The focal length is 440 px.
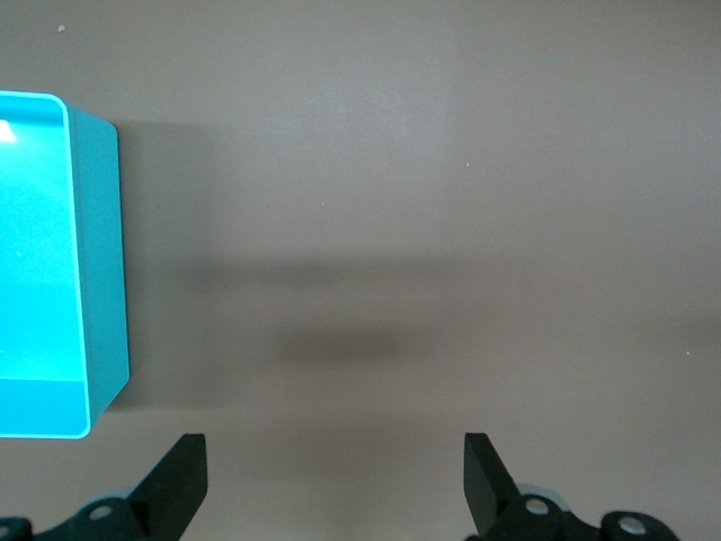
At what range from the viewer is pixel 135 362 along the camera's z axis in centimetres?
51.6

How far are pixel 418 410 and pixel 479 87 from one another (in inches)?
15.10

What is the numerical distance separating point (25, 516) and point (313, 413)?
0.395 metres

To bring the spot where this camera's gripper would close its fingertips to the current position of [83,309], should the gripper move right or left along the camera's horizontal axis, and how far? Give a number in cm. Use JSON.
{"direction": "left", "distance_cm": 25.1}

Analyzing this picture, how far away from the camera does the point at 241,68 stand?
449 millimetres

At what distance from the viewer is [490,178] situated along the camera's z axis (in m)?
0.486

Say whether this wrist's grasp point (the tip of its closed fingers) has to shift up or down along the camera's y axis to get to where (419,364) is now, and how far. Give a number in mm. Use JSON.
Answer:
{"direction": "down", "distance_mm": 46}

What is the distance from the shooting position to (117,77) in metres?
0.446

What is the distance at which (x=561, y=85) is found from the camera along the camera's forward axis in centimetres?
46.7

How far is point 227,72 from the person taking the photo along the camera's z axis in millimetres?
449

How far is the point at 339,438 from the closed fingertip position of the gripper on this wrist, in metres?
0.413

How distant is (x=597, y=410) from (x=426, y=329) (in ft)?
0.835

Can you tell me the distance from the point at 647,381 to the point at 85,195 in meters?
0.671

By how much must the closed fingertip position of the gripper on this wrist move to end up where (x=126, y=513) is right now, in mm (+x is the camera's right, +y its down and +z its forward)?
(-47, -5, -61)

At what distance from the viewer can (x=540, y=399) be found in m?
0.551

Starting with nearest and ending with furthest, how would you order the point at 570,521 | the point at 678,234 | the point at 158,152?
the point at 570,521 → the point at 158,152 → the point at 678,234

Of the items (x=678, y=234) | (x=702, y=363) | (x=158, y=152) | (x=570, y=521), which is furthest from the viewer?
(x=702, y=363)

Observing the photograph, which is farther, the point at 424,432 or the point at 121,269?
the point at 424,432

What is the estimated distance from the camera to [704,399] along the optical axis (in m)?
0.563

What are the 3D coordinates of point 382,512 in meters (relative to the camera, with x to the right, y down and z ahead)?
(0.025, 0.316, 0.579)

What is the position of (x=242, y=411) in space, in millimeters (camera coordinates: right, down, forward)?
(-149, 168, 536)

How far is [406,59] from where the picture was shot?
1.490 feet

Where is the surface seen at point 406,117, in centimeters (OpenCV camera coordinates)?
(4.5, -16.9, 46.7)

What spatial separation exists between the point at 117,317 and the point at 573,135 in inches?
21.32

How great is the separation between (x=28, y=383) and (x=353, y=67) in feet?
1.706

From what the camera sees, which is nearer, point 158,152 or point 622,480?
point 158,152
